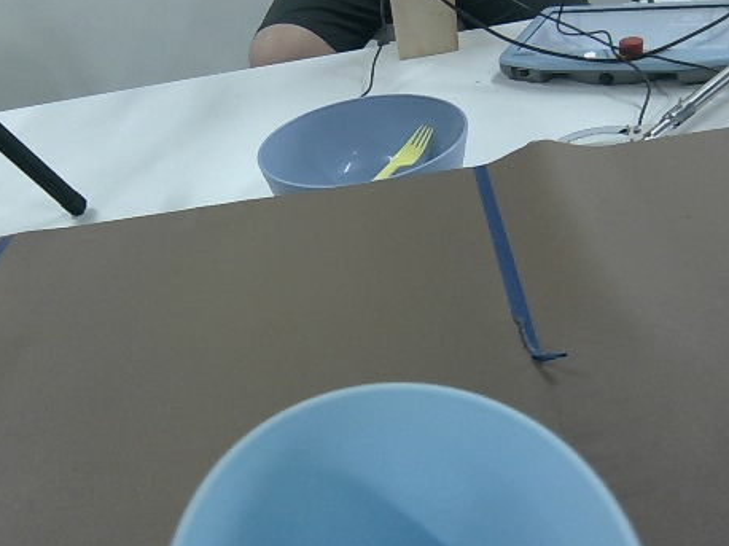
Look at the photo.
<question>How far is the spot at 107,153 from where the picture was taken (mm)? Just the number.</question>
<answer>1020</answer>
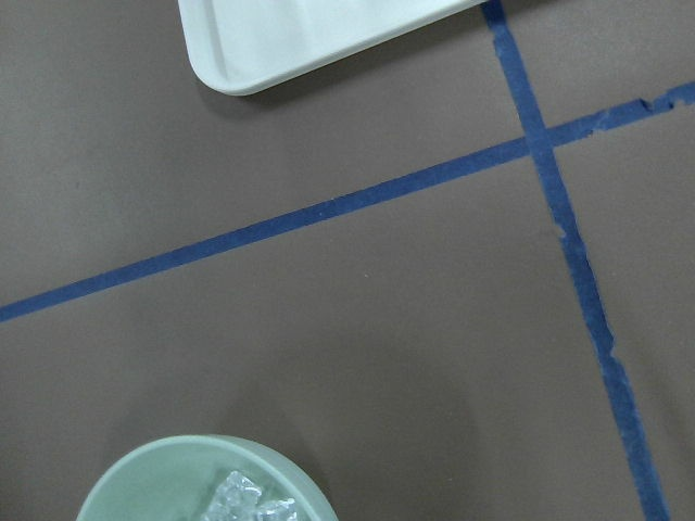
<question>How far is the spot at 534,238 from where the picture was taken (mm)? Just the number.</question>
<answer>238</answer>
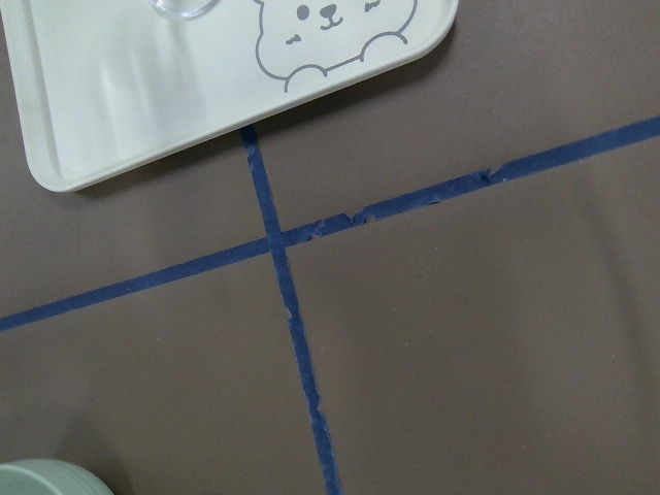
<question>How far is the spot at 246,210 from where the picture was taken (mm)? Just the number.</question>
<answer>305</answer>
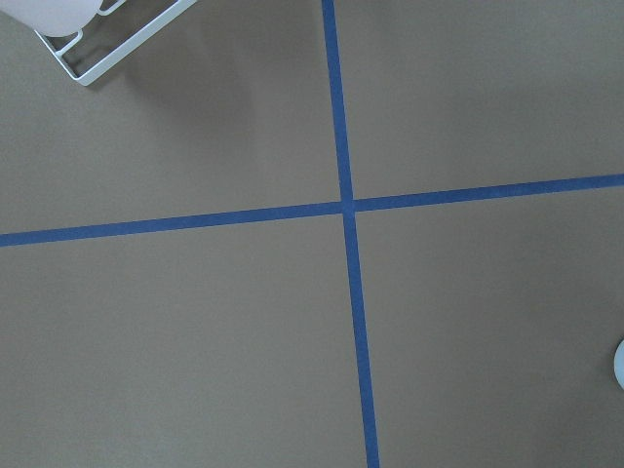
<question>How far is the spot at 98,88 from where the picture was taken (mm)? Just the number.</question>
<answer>371</answer>
